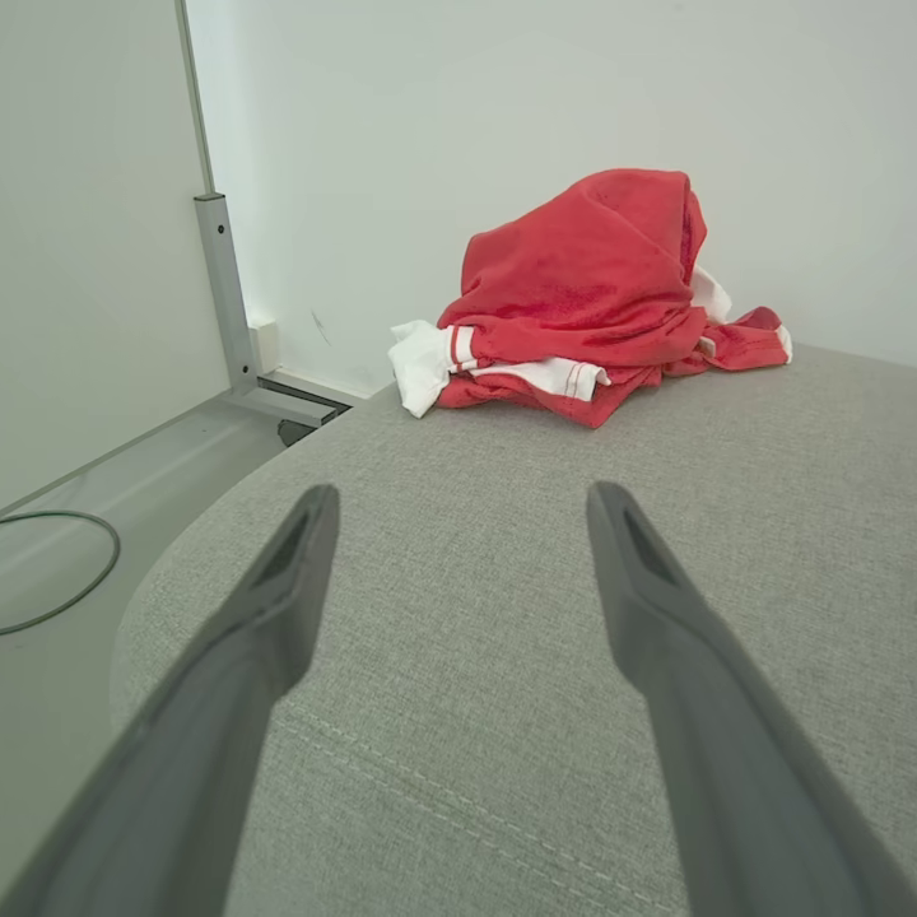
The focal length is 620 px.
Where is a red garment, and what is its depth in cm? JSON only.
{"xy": [576, 275], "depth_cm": 37.5}
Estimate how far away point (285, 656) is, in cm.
8.2
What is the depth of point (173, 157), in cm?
80.6
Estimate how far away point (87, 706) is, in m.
0.609
